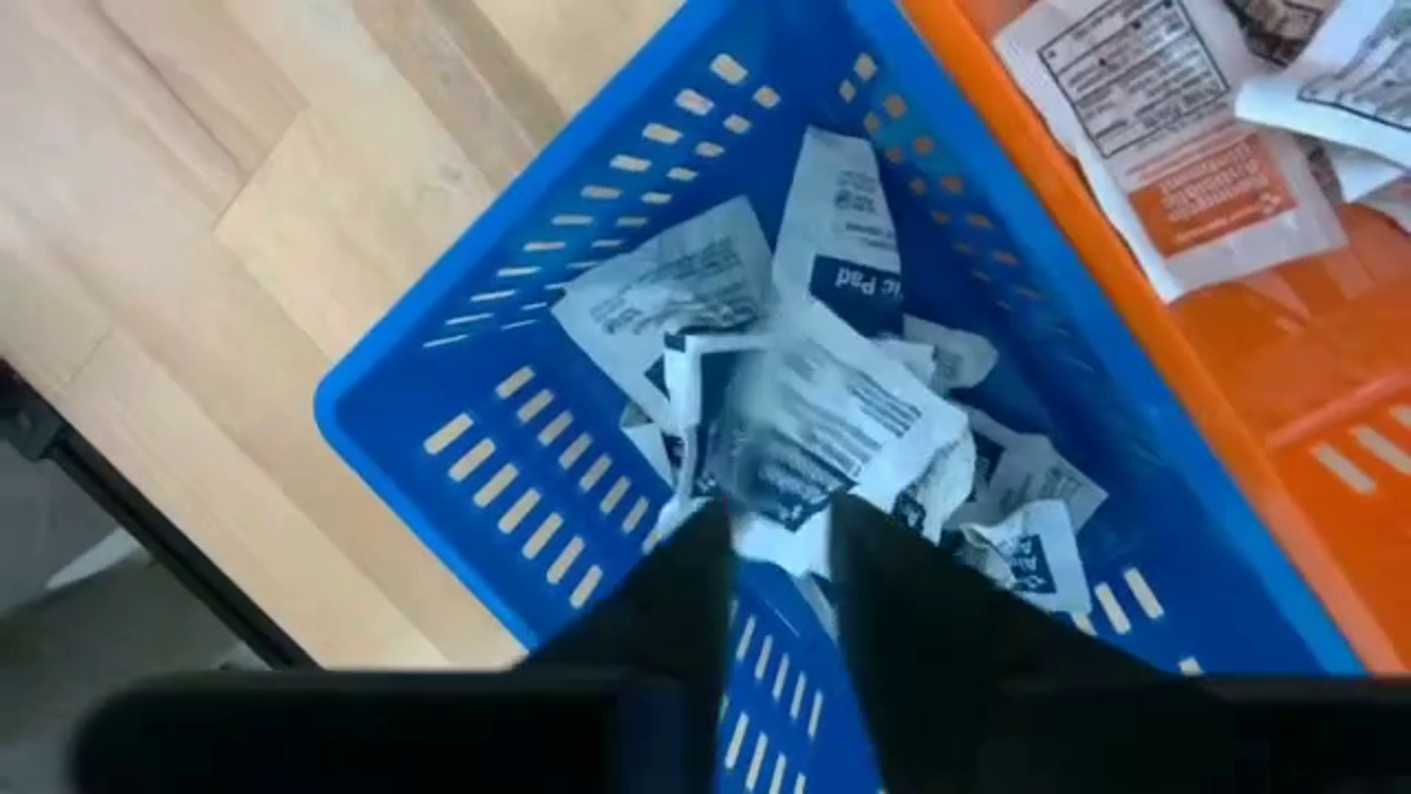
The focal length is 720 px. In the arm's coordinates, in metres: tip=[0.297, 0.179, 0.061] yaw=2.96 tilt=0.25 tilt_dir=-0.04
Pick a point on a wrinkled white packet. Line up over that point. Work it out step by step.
Wrinkled white packet: pixel (827, 420)
Where the gripper would land: (800, 450)
Gap right in the image: about 0.004 m
Gap up in the image: about 0.005 m
Image right, in the arm's axes = (cos(yaw), sin(yaw)) = (cos(2.96), sin(2.96)) = (-0.984, 0.181)
Image up, in the arm's axes = (-sin(yaw), cos(yaw)) = (-0.181, -0.984)
Move = gap right * image right + gap up * image up = 0.004 * (-0.984, 0.181) + 0.005 * (-0.181, -0.984) = (-0.005, -0.004) m
Target = tip + move = (0.297, 0.179) + (-0.005, -0.004) = (0.292, 0.175) m
Length of the move = sqrt((-0.005)^2 + (-0.004)^2) = 0.006 m
Already lined up (within 0.02 m)? 0.006 < 0.02, so yes
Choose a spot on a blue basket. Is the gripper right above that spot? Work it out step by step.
Blue basket: pixel (530, 398)
Where the gripper would land: (800, 450)
Gap right in the image: about -0.064 m
Gap up in the image: about -0.004 m
Image right, in the arm's axes = (cos(yaw), sin(yaw)) = (cos(2.96), sin(2.96)) = (-0.984, 0.181)
Image up, in the arm's axes = (-sin(yaw), cos(yaw)) = (-0.181, -0.984)
Move = gap right * image right + gap up * image up = -0.064 * (-0.984, 0.181) + (-0.004) * (-0.181, -0.984) = (0.064, -0.008) m
Target = tip + move = (0.297, 0.179) + (0.064, -0.008) = (0.361, 0.171) m
Length of the move = sqrt(0.064^2 + (-0.008)^2) = 0.064 m
Lined up (within 0.02 m)? 0.064 >= 0.02, so no
